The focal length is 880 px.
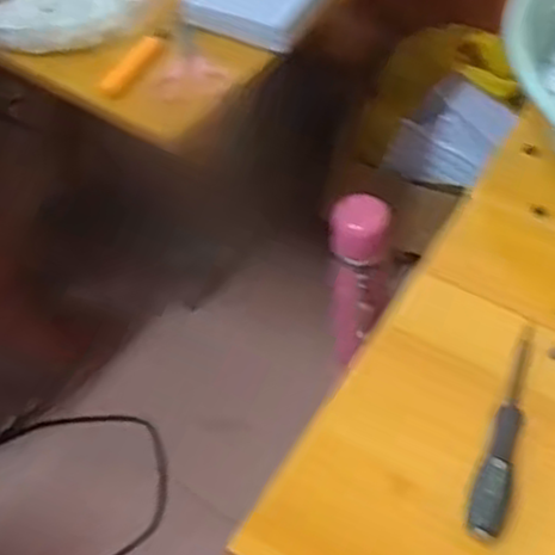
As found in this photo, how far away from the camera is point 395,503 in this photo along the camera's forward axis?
48.1 centimetres

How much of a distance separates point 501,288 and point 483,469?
12.5 centimetres

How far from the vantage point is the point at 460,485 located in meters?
0.488

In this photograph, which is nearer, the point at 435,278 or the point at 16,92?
the point at 435,278

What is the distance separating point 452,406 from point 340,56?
67.3 centimetres

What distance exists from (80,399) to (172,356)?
11.0cm

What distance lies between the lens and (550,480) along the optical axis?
497mm

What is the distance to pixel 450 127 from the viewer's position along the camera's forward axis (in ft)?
3.480

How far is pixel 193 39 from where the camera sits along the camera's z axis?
725 mm

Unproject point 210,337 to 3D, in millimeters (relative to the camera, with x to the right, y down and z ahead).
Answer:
(-77, 70, 1094)

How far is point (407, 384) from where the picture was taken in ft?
1.681

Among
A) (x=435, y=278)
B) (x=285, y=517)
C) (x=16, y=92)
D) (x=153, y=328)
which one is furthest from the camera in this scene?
(x=153, y=328)

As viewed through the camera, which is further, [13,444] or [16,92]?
[13,444]

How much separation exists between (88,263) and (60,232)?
64 millimetres

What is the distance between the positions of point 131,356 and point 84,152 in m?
0.244

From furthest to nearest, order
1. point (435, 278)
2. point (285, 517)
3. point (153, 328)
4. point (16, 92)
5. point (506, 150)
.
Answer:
point (153, 328), point (16, 92), point (506, 150), point (435, 278), point (285, 517)

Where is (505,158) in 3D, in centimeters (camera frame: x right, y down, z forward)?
(16.9, -8.8, 63.3)

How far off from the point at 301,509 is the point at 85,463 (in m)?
0.582

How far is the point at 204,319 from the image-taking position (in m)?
1.103

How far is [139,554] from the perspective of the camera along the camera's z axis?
974 millimetres

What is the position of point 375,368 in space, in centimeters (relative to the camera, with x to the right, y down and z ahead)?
(5.8, 5.2, 51.5)

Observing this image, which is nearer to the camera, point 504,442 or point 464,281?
point 504,442

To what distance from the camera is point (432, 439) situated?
49.9 centimetres
